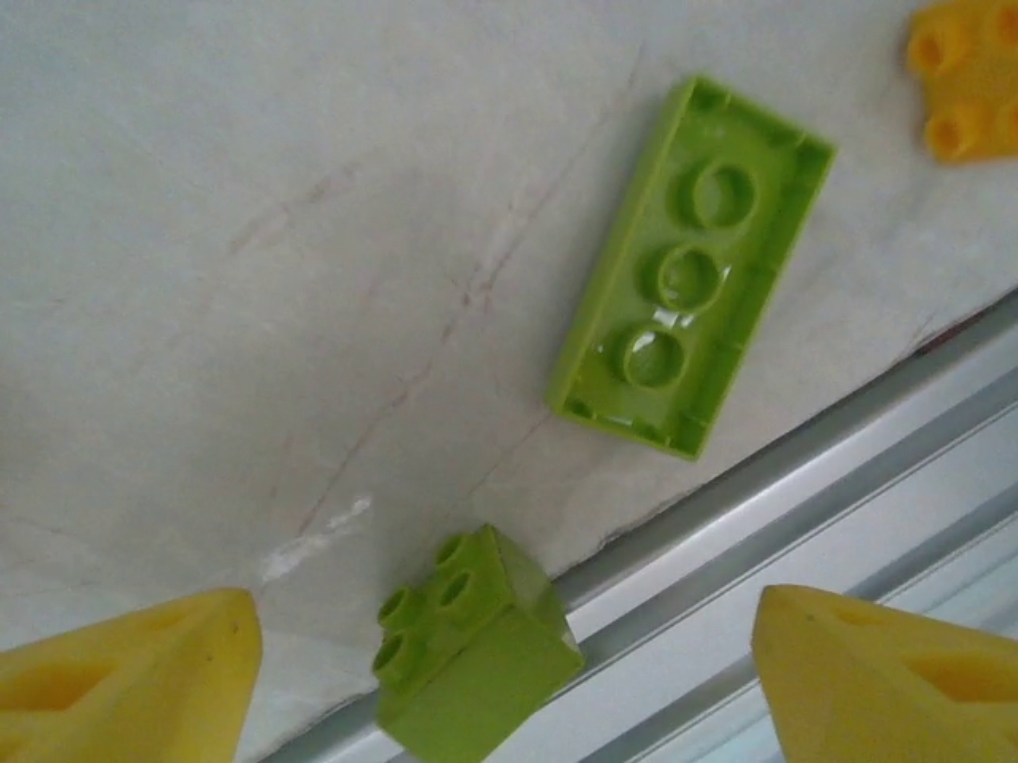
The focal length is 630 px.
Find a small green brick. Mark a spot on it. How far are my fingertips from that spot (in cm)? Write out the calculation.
Where the fingertips would meet: pixel (505, 619), depth ≈ 9.3 cm
Small green brick: pixel (474, 652), depth ≈ 10.1 cm
Ahead = object depth - fingertip depth = 10.1 - 9.3 = 0.8 cm
Right of the fingertips ≈ -0.5 cm
Down from the fingertips ≈ 0.9 cm
Straight-line distance = √(ahead² + right² + down²) = √(0.8² + (-0.5)² + 0.9²) = 1.3 cm
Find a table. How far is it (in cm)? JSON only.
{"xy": [240, 239], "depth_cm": 10.9}
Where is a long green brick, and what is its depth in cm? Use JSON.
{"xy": [695, 267], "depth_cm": 11.6}
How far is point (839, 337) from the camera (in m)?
0.136
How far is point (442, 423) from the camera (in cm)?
12.4
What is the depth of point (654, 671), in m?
0.144
